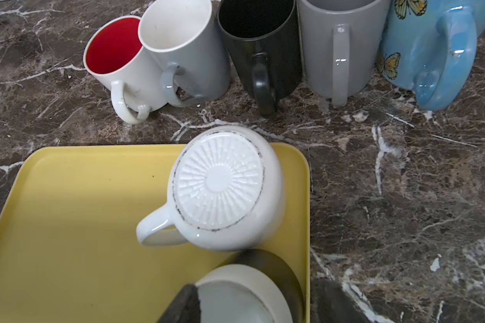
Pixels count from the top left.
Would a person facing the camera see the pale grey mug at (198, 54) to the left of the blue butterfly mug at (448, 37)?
no

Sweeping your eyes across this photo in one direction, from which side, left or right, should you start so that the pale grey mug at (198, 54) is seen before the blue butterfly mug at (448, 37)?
left

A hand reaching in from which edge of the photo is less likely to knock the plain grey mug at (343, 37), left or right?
left

